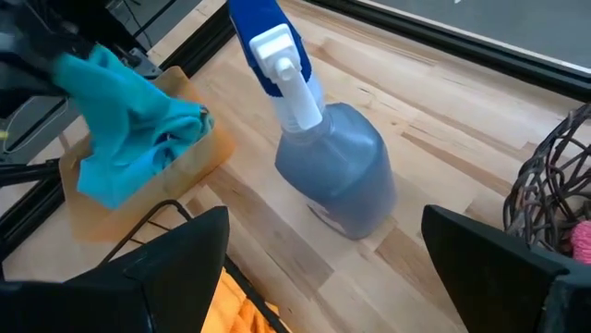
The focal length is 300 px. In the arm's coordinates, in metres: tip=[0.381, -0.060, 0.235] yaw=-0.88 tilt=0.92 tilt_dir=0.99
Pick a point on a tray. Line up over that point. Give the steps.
Tray: at (199, 159)
Spot straight below the gripper: (395, 292)
Offset right in the image: about -0.243 m
Offset up in the image: about 0.181 m
Image right, in the arm's axes = (cos(yaw), sin(yaw)) = (cos(-0.88), sin(-0.88)) = (0.637, -0.771)
Image up, in the arm's axes = (-sin(yaw), cos(yaw)) = (0.771, 0.637)
Move = offset right * image right + offset up * image up = -0.243 * (0.637, -0.771) + 0.181 * (0.771, 0.637) = (-0.015, 0.303) m
Target = tip + move = (0.381, -0.060) + (-0.015, 0.303) = (0.366, 0.243) m
Length of the move = sqrt((-0.015)^2 + 0.303^2) = 0.303 m
Lined up before the move (within 0.02 m)? 0.303 >= 0.02, so no
